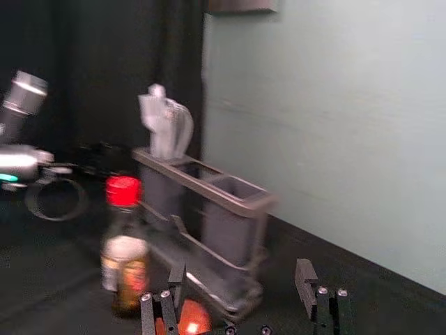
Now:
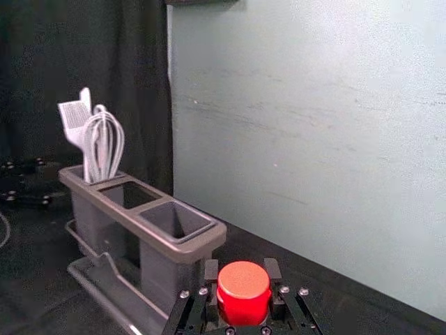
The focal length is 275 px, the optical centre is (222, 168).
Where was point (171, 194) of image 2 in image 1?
hidden
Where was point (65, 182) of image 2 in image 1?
[139, 159]
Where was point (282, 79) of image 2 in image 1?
[313, 84]
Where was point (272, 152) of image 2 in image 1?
[299, 152]
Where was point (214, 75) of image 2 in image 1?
[248, 79]
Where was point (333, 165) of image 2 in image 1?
[358, 165]
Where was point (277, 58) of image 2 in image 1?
[309, 65]
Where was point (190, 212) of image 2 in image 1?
[249, 185]
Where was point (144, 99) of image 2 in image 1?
[181, 99]
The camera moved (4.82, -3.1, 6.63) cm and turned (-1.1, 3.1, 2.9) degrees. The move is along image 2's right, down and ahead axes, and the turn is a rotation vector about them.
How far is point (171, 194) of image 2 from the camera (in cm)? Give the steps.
Same point in image 1: hidden, so can't triangulate
Estimated depth ≈ 111.2 cm
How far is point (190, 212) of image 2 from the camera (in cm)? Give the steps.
Same point in image 1: (249, 185)
Lens distortion: small
Without the rotation = (249, 185) rotated by (1.1, -3.1, -2.9) degrees = (235, 179)
Shift in x = 235 − 190 = 45 px
Pixels from centre = 235 − 222 = 13 px
Depth = (focal length × move right − pixels from centre × move ahead) ÷ shift = (275 × 4.82 − 13 × 6.63) ÷ 45 = (1325.5 − 86.19) ÷ 45 = 1239.31 ÷ 45 = 27.5 cm
